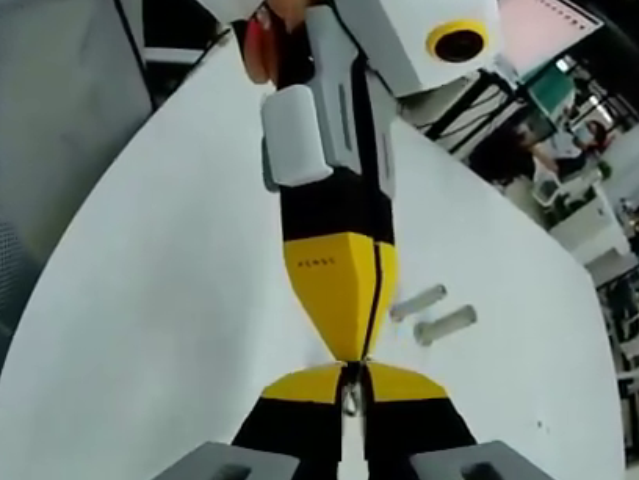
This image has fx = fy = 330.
which of the spot at (x=614, y=283) and the spot at (x=111, y=41) does the camera see from farther away

spot at (x=614, y=283)

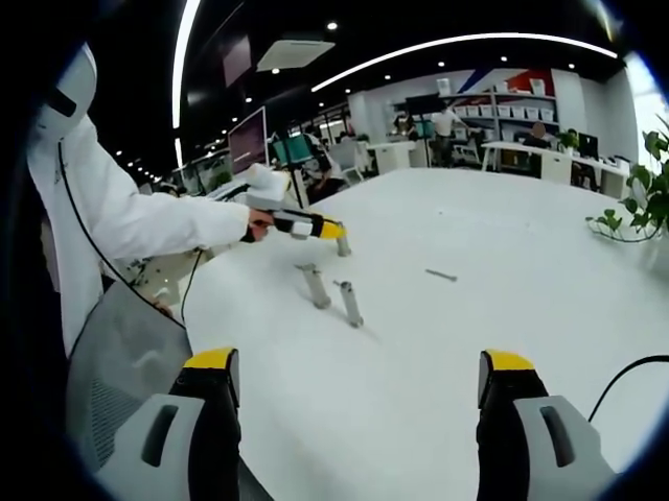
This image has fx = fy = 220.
which of the spot at (x=347, y=93) and the spot at (x=530, y=282) does the camera see from farther away

spot at (x=347, y=93)

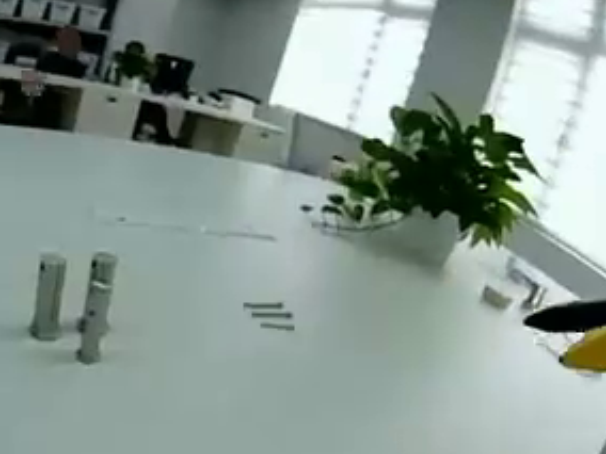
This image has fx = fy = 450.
which of the spot at (x=214, y=86) and the spot at (x=222, y=141) does the camera see from farther away

spot at (x=214, y=86)

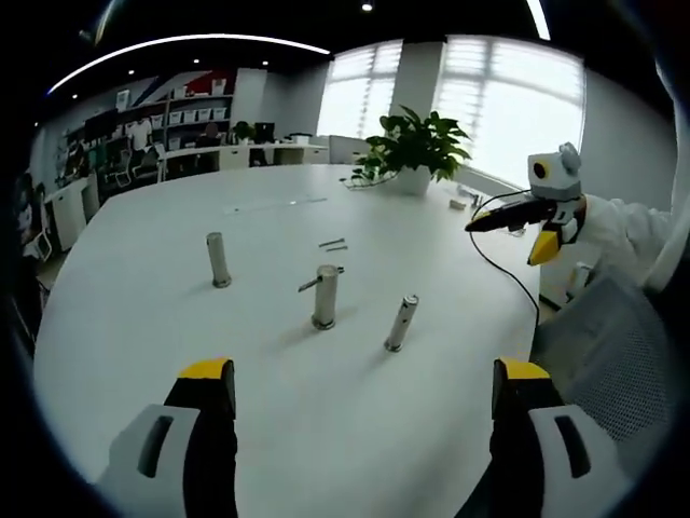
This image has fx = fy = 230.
which of the pins @ (x=399, y=322) and the spot at (x=460, y=190) does the camera see from farther away

spot at (x=460, y=190)

